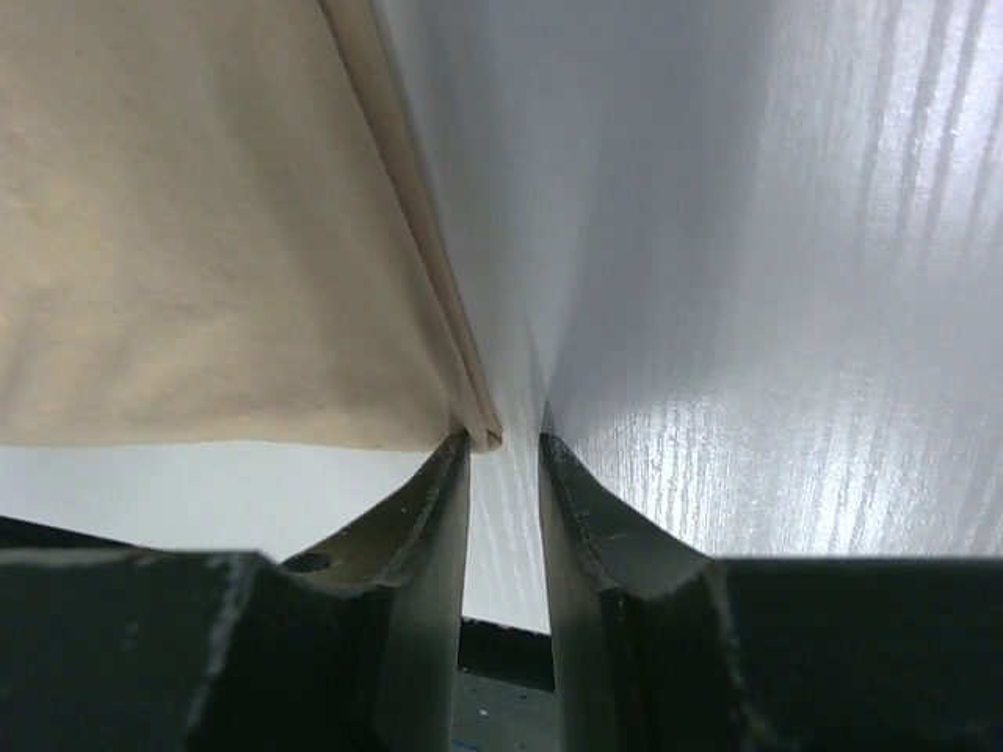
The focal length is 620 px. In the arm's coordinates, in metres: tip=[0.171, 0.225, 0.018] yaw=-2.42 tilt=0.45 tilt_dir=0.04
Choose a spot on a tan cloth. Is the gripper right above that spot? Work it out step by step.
Tan cloth: pixel (224, 270)
Spot straight below the gripper: (508, 430)
Error right in the picture ≈ -0.065 m
Error up in the picture ≈ 0.038 m
Picture right, in the arm's axes = (cos(yaw), sin(yaw)) = (cos(-2.42), sin(-2.42)) = (-0.751, -0.661)
Picture up, in the arm's axes = (-sin(yaw), cos(yaw)) = (0.661, -0.751)
Move = error right × picture right + error up × picture up = -0.065 × (-0.751, -0.661) + 0.038 × (0.661, -0.751) = (0.074, 0.014) m
Goal = tip + move = (0.171, 0.225) + (0.074, 0.014) = (0.245, 0.239) m
Distance to move = √(0.074² + 0.014²) = 0.075 m
Lined up (within 0.02 m)? 0.075 ≥ 0.02, so no
